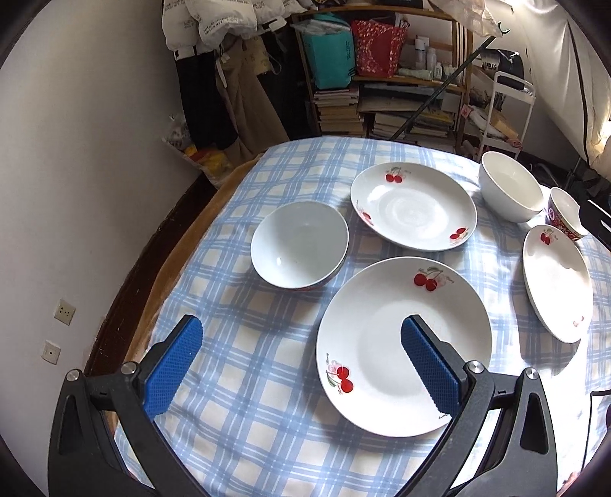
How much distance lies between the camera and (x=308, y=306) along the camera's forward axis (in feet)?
0.871

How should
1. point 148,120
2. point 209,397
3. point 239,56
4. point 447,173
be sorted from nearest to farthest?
point 209,397, point 447,173, point 239,56, point 148,120

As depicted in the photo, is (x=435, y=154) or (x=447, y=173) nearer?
(x=447, y=173)

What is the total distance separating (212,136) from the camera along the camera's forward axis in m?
0.866

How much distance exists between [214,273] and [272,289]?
10.5cm

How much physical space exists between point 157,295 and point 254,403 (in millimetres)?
357

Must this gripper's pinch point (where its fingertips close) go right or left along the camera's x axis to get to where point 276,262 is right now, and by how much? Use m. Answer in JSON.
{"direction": "left", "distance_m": 0.031}

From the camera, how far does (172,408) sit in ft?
0.676

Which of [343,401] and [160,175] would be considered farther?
[160,175]

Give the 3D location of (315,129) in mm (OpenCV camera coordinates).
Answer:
(60, -560, 1007)

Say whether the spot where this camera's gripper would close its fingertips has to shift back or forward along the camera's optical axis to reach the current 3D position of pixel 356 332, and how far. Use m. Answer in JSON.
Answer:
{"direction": "forward", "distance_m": 0.107}

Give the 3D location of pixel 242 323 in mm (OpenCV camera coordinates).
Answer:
(-72, 89, 269)

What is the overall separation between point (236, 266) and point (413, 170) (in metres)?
0.323

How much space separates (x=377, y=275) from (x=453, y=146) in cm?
101.0

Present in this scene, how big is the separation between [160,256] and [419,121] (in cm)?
135.2

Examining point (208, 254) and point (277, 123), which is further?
point (277, 123)

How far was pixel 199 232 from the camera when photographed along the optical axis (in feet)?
1.583

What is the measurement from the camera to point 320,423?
0.616 ft

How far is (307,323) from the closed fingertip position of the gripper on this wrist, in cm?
13.2

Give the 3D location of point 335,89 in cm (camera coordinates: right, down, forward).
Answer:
(13.6, -66.3, 81.6)

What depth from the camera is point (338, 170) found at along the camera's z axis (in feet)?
1.300

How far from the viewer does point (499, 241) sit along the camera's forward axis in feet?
0.830

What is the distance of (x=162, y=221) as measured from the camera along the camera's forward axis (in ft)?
3.325

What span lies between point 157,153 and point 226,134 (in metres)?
0.342

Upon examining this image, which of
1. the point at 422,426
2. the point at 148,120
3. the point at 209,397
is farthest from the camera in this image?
the point at 148,120

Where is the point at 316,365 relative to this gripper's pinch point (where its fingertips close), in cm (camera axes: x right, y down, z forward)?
(1.5, 8.6, 9.3)

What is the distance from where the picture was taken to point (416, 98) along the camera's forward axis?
79.0 cm
